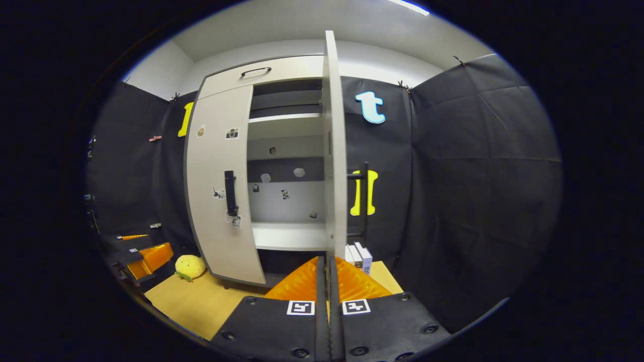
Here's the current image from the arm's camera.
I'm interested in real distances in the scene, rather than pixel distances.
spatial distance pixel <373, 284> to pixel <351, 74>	1276 mm
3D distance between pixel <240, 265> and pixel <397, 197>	949 mm
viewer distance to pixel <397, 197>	954 mm
